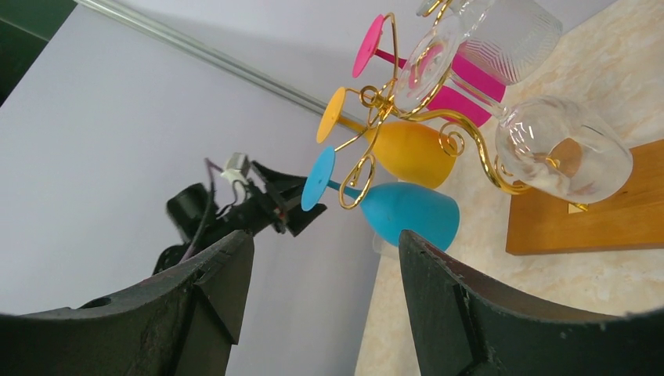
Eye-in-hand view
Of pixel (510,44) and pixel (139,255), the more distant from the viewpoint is pixel (139,255).
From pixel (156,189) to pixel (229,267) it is 76.9cm.
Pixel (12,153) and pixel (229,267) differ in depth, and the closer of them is pixel (229,267).
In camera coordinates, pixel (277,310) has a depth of 82.5cm.
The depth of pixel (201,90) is 88.0cm.
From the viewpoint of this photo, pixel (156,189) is 78.6cm away.
